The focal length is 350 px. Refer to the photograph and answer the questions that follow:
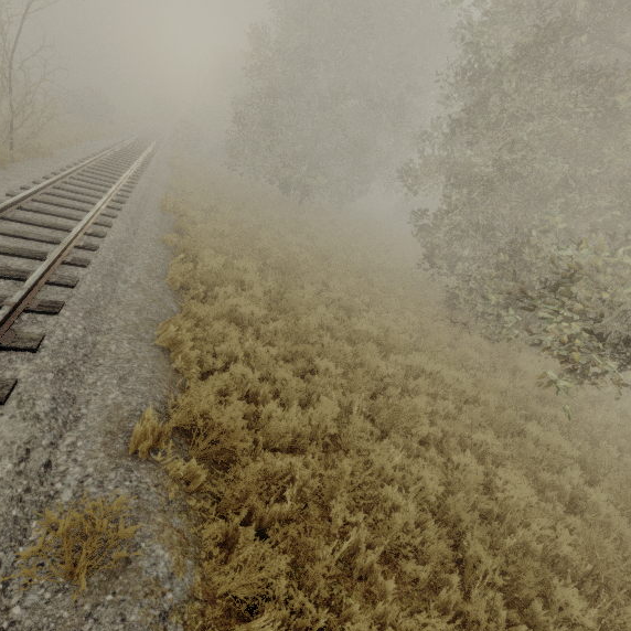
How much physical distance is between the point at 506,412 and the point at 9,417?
313 inches

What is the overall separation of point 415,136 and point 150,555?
1853 cm

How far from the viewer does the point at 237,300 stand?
26.2 feet

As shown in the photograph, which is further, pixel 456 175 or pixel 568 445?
pixel 456 175

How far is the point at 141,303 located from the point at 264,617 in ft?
17.8

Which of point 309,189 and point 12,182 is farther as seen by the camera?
point 309,189

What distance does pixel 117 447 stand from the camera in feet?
12.2

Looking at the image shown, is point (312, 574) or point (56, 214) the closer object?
point (312, 574)

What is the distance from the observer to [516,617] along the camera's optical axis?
12.1ft

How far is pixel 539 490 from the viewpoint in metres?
6.08

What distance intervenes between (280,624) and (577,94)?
11.5 meters

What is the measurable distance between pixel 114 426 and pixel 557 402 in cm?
945

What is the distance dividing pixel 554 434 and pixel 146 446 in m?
7.85

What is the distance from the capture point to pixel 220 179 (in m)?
27.5

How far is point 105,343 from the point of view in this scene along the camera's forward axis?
522 cm

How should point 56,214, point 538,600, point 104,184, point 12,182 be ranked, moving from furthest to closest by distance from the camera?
point 104,184 → point 12,182 → point 56,214 → point 538,600

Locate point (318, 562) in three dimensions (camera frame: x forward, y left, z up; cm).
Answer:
(348, -3, -249)

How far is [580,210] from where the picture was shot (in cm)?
1143

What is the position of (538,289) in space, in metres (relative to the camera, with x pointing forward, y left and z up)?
(8.76, -5.51, 0.63)

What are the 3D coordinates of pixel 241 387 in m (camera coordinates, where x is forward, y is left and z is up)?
(5.96, 1.27, -1.23)

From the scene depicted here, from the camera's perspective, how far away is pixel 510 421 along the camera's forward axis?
22.7 feet

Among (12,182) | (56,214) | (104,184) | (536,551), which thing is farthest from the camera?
(104,184)
